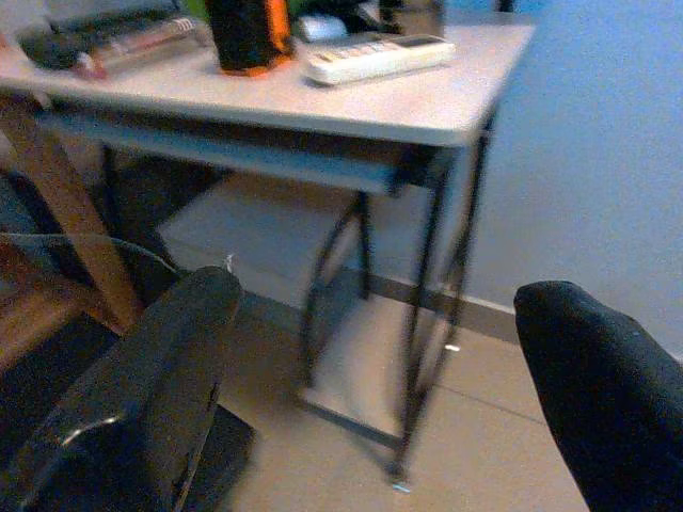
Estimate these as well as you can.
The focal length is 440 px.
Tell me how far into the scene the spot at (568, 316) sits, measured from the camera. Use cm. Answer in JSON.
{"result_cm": 8.0}
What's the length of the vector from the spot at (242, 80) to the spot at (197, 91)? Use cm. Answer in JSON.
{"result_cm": 4.5}
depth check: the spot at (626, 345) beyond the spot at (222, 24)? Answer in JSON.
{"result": false}
